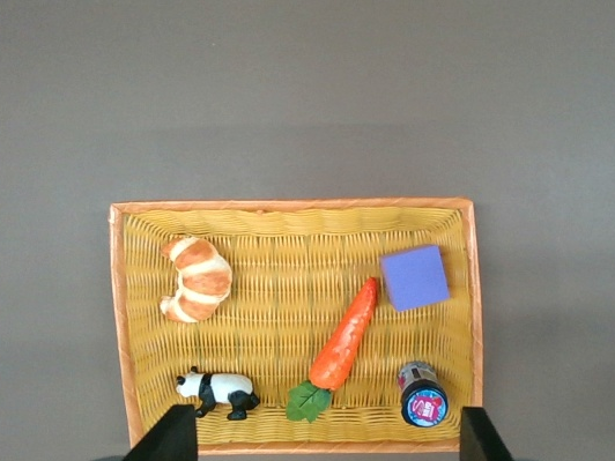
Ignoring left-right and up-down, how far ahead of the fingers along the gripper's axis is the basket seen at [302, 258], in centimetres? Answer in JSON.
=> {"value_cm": 38.6}
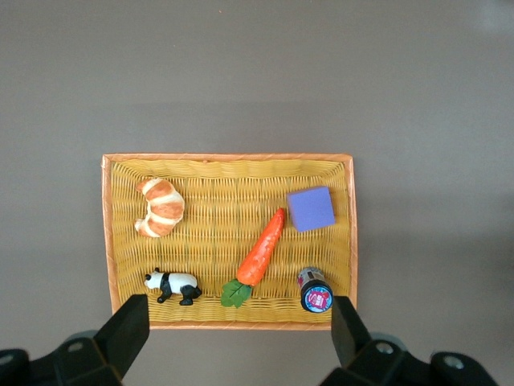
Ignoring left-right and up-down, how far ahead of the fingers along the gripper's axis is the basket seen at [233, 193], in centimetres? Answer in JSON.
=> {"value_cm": 38.9}
